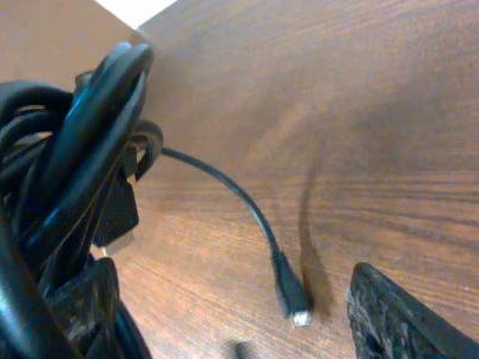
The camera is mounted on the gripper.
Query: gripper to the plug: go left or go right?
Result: right
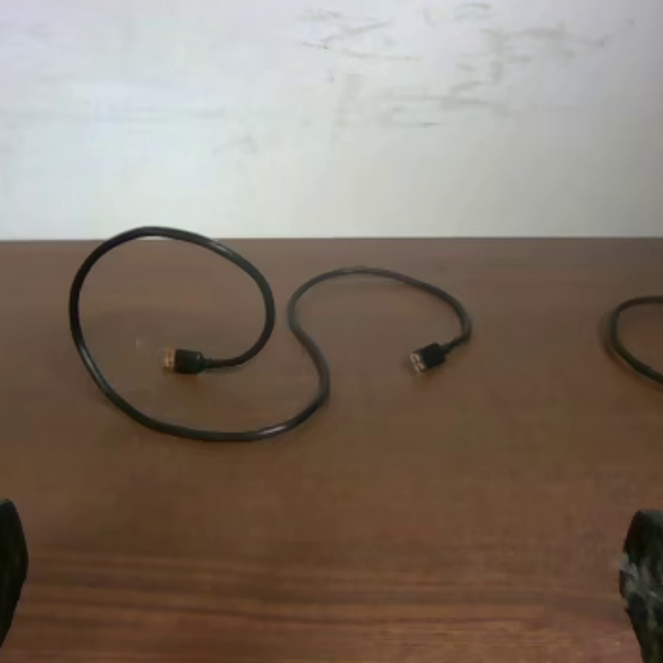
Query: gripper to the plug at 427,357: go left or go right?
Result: right
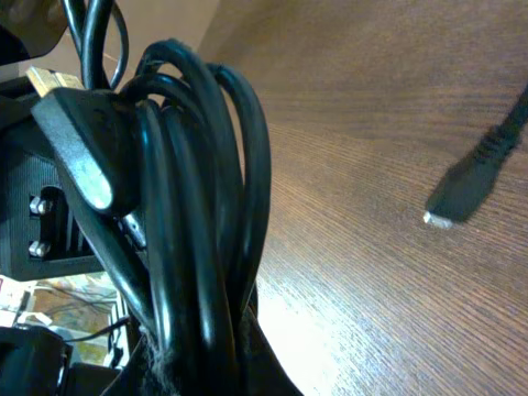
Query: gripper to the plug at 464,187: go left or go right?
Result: right
